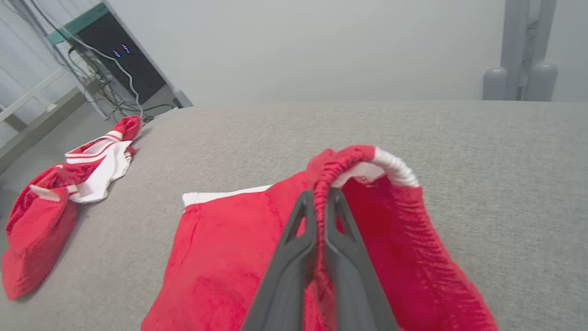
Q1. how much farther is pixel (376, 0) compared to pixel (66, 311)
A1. Something like 7.6 inches.

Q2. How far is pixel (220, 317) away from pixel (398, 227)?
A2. Roughly 5.4 inches.

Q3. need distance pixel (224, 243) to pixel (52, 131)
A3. Around 98.4 inches, point to point.

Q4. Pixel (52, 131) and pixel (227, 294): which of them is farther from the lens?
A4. Pixel (52, 131) is more distant.

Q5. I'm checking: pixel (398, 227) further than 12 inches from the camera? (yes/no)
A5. no

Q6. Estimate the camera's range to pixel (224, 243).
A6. Pixel (224, 243) sits about 9.6 inches away.

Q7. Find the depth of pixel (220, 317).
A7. It's 7.6 inches away.

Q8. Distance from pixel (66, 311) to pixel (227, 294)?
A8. Looks like 8.8 inches.

